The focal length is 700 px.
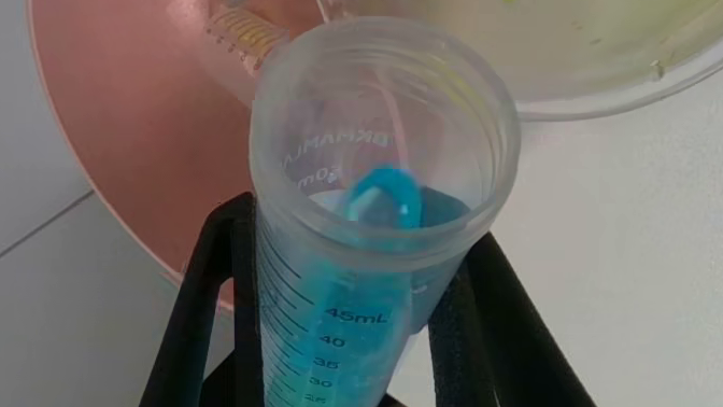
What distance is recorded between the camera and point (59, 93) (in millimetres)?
246

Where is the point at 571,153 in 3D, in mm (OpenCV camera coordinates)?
(70, -16, 245)

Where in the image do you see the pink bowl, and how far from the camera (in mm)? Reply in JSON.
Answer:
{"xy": [128, 96], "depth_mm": 265}

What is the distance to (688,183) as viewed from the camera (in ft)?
0.751

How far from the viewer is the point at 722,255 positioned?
235 millimetres

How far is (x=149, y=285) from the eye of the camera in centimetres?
53.3

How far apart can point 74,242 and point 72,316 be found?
0.066 m

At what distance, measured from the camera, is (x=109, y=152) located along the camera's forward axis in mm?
263

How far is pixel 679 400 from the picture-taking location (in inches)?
10.84

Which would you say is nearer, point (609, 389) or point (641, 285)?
point (641, 285)

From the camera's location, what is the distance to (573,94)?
0.113 m

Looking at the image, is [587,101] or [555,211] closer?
[587,101]

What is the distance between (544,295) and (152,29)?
0.608 feet

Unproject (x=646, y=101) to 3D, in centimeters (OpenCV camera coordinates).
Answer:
(4.1, -1.5, 10.7)

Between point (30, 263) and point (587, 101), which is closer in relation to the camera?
point (587, 101)

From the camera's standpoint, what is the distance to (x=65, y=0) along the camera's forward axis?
230mm

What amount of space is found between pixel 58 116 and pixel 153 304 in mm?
331

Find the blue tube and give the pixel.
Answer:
[371,226]

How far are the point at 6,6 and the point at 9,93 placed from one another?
0.144 ft
